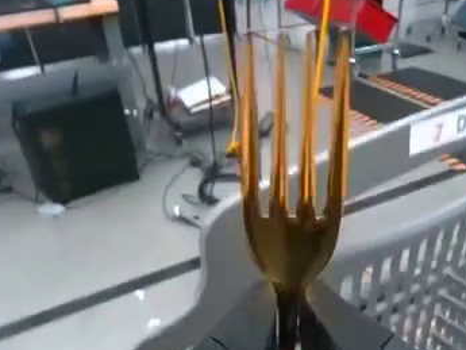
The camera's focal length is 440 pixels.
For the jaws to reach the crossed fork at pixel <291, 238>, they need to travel 1 mm to the left, 20 mm up and 6 mm back.
